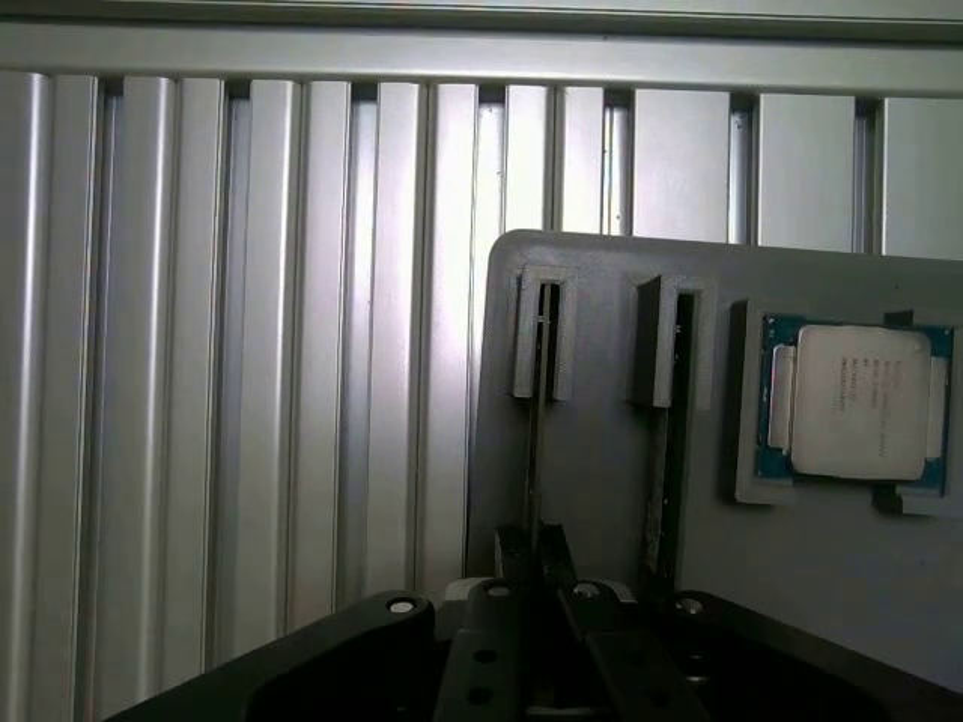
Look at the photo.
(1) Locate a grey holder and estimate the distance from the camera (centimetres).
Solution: (604, 483), 17.6 centimetres
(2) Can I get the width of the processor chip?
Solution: 3.9 centimetres
